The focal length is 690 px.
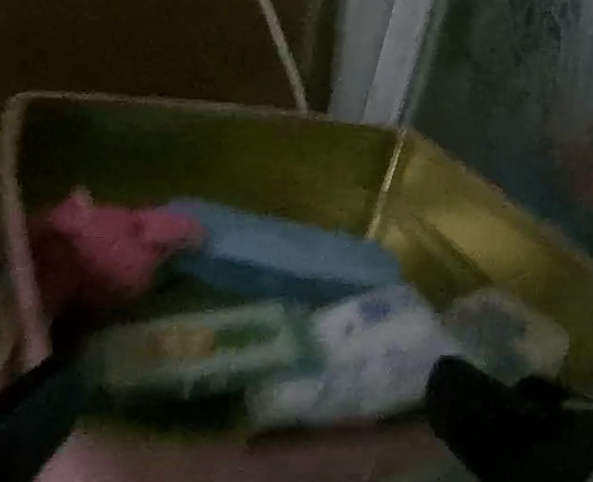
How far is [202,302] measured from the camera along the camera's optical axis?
0.343 m

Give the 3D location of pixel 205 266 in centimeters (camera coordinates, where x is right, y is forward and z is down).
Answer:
(-4.7, 35.4, 1.4)

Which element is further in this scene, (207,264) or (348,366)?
(207,264)

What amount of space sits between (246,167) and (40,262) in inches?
8.38

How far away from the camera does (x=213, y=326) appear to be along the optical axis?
0.305m

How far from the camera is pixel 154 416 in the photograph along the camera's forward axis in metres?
0.275

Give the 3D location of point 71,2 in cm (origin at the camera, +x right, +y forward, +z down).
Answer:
(-15.1, 42.3, -16.0)

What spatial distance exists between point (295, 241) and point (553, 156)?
26.3 centimetres

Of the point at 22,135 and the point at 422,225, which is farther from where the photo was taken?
the point at 422,225

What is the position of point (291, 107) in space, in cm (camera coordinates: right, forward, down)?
(-0.3, 56.3, -11.1)

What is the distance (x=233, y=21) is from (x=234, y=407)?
323mm

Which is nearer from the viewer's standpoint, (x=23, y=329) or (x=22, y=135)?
(x=23, y=329)

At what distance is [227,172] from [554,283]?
233mm

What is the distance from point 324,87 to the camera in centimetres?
60.7

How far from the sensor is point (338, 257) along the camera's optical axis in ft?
1.234

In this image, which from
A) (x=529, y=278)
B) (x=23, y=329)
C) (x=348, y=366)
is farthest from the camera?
(x=529, y=278)

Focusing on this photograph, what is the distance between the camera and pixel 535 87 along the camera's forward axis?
529 millimetres

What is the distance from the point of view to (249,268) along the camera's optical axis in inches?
14.07

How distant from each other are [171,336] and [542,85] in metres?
0.381

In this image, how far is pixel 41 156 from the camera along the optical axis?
412mm

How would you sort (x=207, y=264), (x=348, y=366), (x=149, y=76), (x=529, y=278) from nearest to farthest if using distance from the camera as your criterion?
(x=348, y=366) < (x=207, y=264) < (x=529, y=278) < (x=149, y=76)

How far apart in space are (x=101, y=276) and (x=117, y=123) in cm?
15.2

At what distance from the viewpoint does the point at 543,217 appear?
538 millimetres
